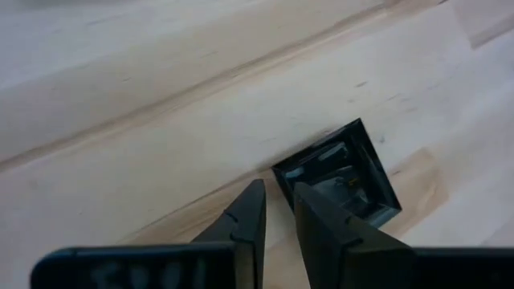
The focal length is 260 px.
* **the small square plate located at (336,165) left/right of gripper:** Right.
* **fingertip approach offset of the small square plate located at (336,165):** 1.7 inches.
